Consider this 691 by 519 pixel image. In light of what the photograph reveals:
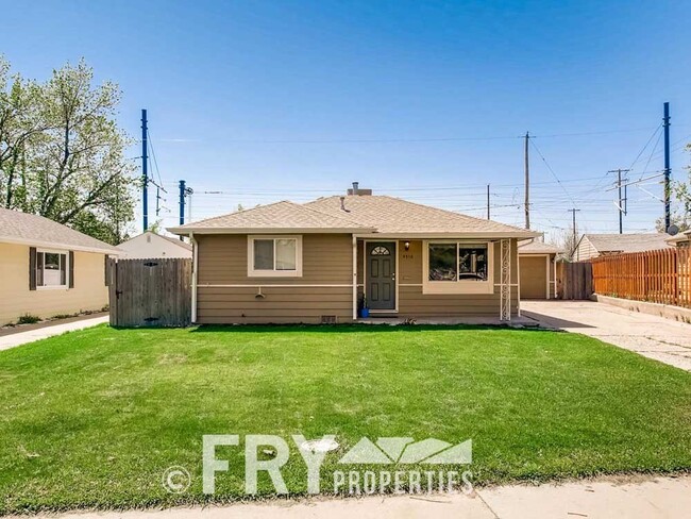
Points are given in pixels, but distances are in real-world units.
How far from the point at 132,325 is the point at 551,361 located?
9.88m

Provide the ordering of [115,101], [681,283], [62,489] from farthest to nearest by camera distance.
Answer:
[115,101], [681,283], [62,489]

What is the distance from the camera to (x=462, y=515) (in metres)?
2.58

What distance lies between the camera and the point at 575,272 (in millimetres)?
20484

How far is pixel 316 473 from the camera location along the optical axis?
304cm

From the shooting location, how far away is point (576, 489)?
286cm

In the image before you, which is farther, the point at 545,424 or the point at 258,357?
the point at 258,357

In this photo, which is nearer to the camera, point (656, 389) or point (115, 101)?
point (656, 389)

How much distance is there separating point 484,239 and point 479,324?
2648 millimetres

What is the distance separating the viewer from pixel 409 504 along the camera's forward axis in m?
2.72

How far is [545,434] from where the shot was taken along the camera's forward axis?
3.69 m

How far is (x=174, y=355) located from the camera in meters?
7.25

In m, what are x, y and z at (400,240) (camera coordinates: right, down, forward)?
(1.61, -0.55, 12.24)

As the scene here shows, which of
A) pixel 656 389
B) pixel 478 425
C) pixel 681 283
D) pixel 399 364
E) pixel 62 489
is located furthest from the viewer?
pixel 681 283

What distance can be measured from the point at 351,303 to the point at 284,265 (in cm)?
206

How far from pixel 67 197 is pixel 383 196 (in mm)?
20414

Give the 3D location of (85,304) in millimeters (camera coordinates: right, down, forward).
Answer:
(-9496, 1651, 15242)

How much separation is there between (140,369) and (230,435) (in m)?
3.28

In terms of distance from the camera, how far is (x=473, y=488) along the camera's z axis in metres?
2.89

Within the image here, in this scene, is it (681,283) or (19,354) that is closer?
(19,354)

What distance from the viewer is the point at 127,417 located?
4191 mm

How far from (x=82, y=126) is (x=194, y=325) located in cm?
2084

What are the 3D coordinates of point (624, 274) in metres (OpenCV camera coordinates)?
(11.10, 0.61, 16.59)
